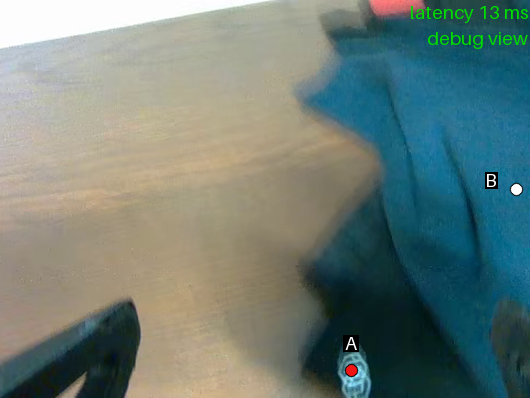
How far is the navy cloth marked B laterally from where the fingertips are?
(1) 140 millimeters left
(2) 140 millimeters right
2
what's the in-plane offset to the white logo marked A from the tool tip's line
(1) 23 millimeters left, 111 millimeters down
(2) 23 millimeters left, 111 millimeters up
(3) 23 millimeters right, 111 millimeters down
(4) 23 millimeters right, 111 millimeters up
3
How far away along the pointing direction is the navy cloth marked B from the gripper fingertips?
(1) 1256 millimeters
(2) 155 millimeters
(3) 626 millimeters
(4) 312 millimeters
2
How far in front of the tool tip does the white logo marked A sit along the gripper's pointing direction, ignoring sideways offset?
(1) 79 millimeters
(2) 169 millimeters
1
